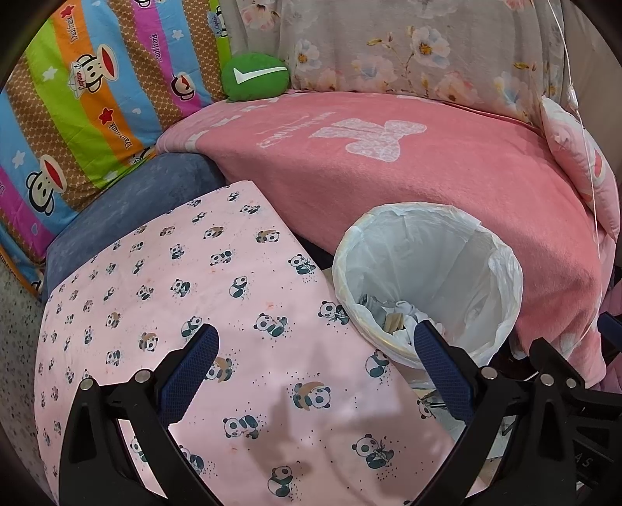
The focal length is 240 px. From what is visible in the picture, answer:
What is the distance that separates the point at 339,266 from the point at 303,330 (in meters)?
0.082

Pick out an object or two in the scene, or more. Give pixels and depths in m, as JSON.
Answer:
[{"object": "panda cloth", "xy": [202, 296], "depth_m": 0.279}]

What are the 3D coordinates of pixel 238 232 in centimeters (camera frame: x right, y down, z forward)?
(-12.2, -3.5, 35.6)

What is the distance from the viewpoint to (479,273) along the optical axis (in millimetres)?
302

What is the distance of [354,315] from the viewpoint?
0.738 ft

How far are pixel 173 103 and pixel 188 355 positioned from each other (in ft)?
3.737

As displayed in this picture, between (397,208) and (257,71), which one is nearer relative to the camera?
(397,208)

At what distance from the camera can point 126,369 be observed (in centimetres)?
20.6

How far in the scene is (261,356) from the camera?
0.220 metres

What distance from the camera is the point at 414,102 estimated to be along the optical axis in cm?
68.0

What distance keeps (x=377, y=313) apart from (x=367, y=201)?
202 mm

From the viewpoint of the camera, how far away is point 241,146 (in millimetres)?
539

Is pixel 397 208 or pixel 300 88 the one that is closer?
pixel 397 208

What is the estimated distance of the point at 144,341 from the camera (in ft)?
0.770

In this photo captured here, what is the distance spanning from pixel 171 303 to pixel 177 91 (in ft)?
3.284

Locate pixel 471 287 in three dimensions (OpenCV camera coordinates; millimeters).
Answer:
(247, 52, 322)

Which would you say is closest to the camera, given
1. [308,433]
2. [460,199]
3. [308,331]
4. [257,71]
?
[308,433]

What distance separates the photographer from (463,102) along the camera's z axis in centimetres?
64.3
